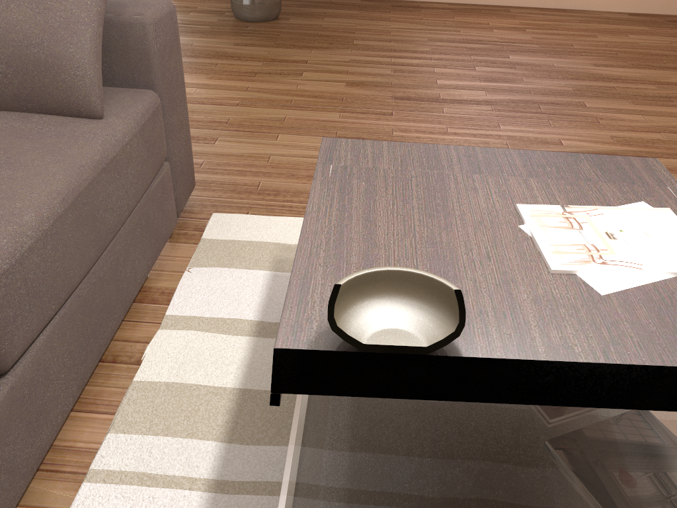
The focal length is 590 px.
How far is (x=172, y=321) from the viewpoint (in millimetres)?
1739

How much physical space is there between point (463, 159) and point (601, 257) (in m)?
0.46

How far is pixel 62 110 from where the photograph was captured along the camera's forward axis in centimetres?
155

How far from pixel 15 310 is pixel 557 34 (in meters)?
4.88

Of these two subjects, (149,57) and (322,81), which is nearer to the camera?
(149,57)

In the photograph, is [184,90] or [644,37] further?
[644,37]

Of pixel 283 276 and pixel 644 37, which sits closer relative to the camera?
pixel 283 276

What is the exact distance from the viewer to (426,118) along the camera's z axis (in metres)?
3.19

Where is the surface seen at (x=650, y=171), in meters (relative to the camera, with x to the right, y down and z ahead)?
(0.76, -0.20, 1.42)

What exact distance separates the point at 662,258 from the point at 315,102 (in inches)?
99.0

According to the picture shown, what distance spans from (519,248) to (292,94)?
2.55 meters

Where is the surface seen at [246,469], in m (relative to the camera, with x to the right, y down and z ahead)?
(-0.21, 0.49, 1.33)

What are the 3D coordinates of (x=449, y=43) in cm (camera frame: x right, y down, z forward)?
(86, -162, 452)

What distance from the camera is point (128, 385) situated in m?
1.53

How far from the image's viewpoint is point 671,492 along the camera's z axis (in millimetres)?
1004

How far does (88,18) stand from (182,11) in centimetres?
389

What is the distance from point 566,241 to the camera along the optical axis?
44.5 inches

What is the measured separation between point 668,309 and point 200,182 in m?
1.92

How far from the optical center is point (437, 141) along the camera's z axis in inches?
116

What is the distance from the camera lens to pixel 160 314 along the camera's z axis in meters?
1.77

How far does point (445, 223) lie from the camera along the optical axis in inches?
46.5

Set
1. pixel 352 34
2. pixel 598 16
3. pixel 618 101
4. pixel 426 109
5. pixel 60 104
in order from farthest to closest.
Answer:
pixel 598 16 → pixel 352 34 → pixel 618 101 → pixel 426 109 → pixel 60 104

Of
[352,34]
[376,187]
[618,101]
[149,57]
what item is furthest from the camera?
[352,34]
